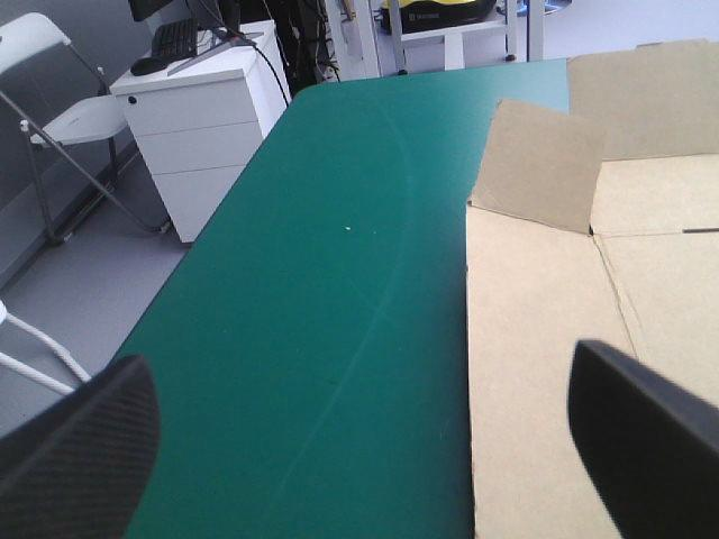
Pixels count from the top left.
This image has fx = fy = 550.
Which way is the box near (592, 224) from the gripper, left or right? -> right
Work out how far the box is from the camera's viewpoint. -> 43.2cm
